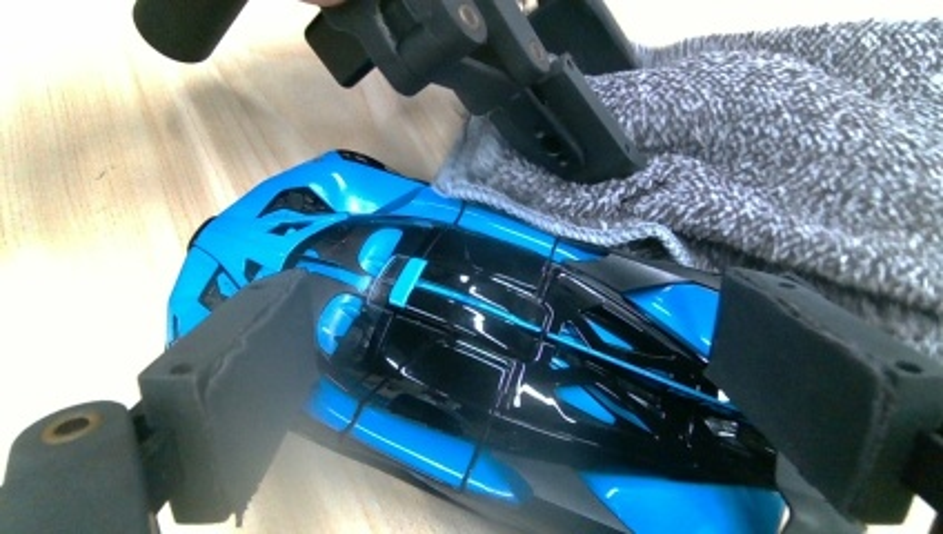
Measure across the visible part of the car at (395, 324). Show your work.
Actual size ≈ 12.1 cm
Edges: (187, 254), (775, 454)
Size in pixels = √((775 - 187)² + (454 - 254)²) = 621 px
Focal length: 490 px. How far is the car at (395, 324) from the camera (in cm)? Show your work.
Distance = focal length × actual size / size in pixels = 490 × 12.1 / 621 = 9.5 cm
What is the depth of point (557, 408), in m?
0.10
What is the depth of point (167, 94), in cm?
17.3
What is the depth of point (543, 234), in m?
0.11
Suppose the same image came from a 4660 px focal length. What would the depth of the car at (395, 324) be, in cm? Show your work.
Distance = focal length × actual size / size in pixels = 4660 × 12.1 / 621 = 90.8 cm
